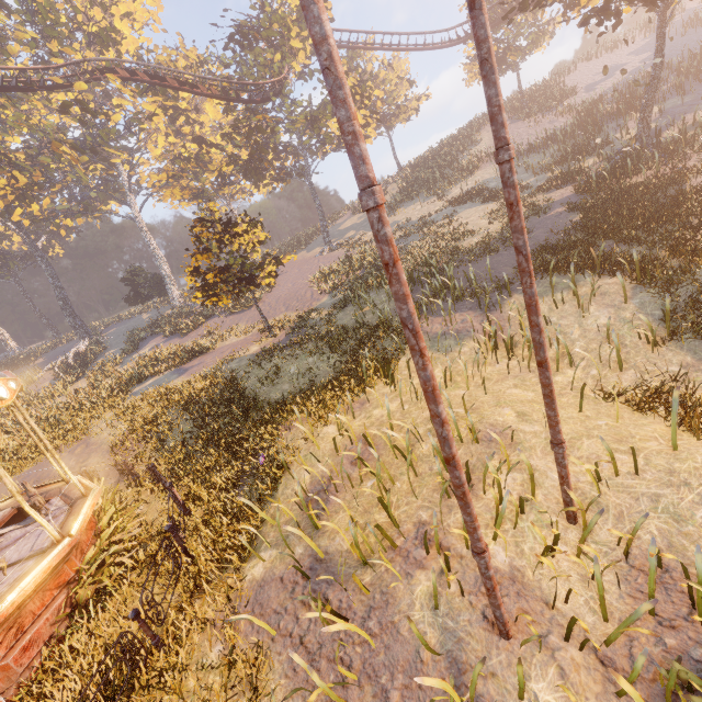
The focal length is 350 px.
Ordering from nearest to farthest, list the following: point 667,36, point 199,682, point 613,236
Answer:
point 199,682 → point 613,236 → point 667,36

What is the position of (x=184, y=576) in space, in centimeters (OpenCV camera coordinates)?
(-380, 515, 802)

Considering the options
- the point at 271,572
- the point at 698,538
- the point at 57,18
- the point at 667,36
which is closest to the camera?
the point at 698,538

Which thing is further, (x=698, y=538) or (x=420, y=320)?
(x=420, y=320)

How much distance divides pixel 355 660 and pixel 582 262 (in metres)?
13.4

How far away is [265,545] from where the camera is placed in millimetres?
7473

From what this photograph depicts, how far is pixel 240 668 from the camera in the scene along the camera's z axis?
560 cm

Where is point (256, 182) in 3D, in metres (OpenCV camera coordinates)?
(-9.76, -17.31, 36.09)

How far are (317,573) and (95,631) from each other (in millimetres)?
4833

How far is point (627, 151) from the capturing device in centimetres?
1909

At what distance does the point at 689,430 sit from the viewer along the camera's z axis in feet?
21.2

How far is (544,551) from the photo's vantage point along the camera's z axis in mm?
4977

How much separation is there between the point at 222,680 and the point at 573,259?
14119 mm

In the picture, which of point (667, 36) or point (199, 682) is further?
point (667, 36)

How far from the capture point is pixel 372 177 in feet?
8.91

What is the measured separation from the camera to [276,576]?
21.9 feet

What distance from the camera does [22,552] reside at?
830 centimetres

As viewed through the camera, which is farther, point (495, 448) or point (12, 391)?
point (12, 391)

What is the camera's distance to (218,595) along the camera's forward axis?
680cm

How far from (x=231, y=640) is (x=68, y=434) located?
14953 mm

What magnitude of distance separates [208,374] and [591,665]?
1594 centimetres

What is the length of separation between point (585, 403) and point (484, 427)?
2715mm

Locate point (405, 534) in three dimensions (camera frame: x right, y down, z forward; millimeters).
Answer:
(943, 3192, 6098)
